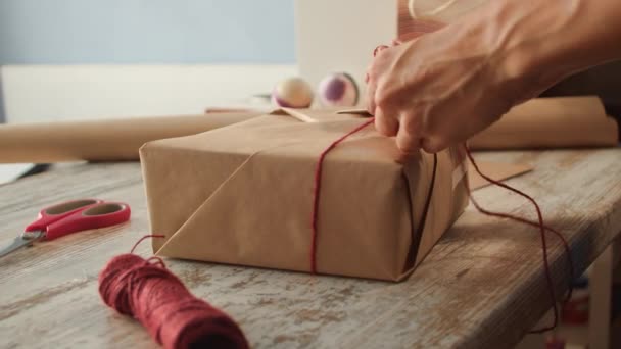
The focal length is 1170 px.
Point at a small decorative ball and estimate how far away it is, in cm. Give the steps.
Pixel: (292, 93)
Edge pixels: (272, 94), (312, 93)
Apparent span = sqrt((312 - 272)**2 + (94 - 93)**2) = 40 px
True span ~ 5.9 cm
Distance = focal length * true span / apparent span = 1170 * 5.9 / 40 = 172.6 cm
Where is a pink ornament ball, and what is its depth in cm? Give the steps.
Pixel: (338, 90)
Edge pixels: (319, 90), (359, 92)
Apparent span = sqrt((359 - 319)**2 + (92 - 90)**2) = 40 px
True span ~ 5.8 cm
Distance = focal length * true span / apparent span = 1170 * 5.8 / 40 = 169.7 cm
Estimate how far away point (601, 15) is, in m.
0.975
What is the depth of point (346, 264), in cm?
104.9
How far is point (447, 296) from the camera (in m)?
1.008
